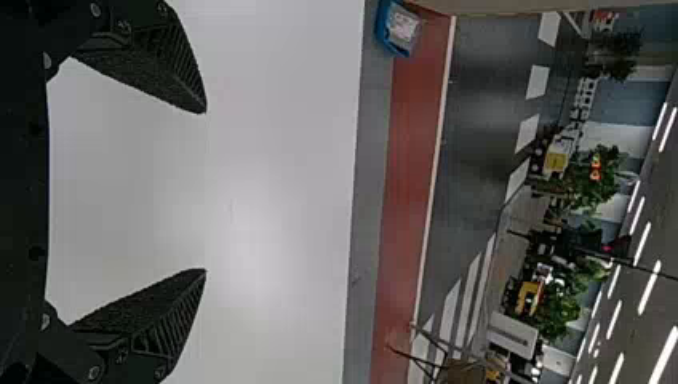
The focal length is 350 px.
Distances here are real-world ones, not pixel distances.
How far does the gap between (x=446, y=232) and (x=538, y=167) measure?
522.8 cm

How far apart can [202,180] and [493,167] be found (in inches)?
201.01

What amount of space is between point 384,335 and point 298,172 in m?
2.962

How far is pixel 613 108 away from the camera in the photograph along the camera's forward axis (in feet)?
36.718

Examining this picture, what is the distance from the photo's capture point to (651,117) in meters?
10.676

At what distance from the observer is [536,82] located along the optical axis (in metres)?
6.072

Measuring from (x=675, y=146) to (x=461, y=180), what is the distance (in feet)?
26.694

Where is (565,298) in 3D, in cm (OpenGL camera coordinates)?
(588.9, -281.1, -893.8)

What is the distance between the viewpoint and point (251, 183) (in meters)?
0.360

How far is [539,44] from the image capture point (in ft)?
18.459

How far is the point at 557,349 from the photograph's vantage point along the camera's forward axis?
412.29 inches

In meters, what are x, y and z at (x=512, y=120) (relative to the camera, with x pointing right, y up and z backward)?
(2.617, 1.053, -5.203)

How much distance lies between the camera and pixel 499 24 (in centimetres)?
366.5

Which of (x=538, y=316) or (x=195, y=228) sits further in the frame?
(x=538, y=316)

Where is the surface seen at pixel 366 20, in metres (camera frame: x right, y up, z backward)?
(0.143, 0.876, -1.770)

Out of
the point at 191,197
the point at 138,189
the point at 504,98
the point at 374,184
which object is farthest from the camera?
the point at 504,98

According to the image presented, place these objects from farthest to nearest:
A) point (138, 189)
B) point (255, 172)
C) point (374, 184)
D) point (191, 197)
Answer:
1. point (374, 184)
2. point (255, 172)
3. point (191, 197)
4. point (138, 189)

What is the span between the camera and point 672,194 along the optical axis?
7298 mm

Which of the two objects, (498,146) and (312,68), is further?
(498,146)

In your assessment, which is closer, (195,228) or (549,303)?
(195,228)

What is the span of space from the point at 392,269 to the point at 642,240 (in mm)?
8712

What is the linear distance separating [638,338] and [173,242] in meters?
8.530

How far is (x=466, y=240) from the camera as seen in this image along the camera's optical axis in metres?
4.566
